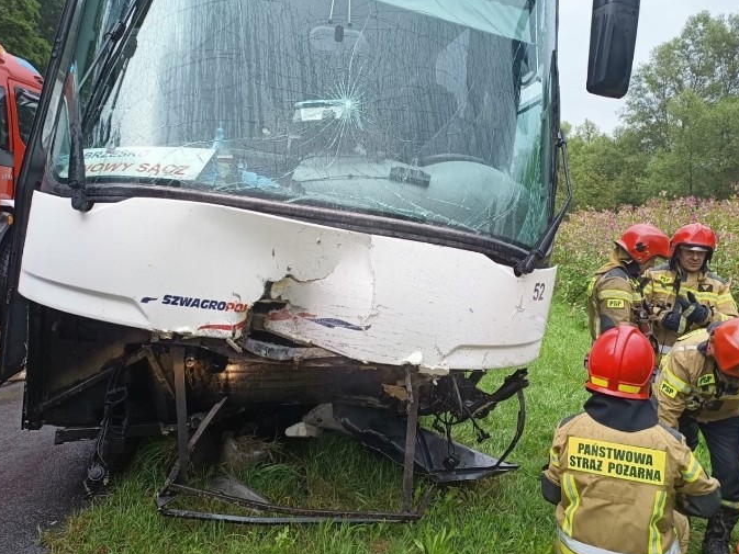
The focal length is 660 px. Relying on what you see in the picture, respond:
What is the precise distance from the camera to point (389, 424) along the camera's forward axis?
11.1 ft

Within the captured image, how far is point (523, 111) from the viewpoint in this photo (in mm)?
3008

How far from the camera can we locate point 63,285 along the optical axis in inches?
95.4

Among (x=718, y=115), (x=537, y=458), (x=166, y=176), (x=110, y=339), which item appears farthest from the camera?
(x=718, y=115)

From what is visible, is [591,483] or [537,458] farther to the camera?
[537,458]

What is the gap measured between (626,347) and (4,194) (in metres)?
6.85

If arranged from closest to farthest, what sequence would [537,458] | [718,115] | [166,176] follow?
[166,176] → [537,458] → [718,115]

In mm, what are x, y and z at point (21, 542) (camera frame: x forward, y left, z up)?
(2782, 1495, -1141)

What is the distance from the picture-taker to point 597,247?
1117 centimetres

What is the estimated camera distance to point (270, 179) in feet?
7.98

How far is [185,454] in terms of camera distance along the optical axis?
2.63 m

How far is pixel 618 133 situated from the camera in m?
46.9

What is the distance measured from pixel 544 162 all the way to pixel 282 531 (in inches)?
80.3

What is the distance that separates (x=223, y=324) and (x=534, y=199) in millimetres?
1520

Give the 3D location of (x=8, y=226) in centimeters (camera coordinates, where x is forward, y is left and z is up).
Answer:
(699, 385, 54)

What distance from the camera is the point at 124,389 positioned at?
2965mm

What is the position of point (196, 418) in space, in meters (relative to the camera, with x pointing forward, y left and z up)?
(3.07, 0.81, -0.66)

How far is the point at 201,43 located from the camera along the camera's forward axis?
257 centimetres

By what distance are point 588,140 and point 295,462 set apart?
204ft

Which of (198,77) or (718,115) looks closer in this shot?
(198,77)

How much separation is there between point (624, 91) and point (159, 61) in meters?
2.07

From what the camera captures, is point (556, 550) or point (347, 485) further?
point (347, 485)

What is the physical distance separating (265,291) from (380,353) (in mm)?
470
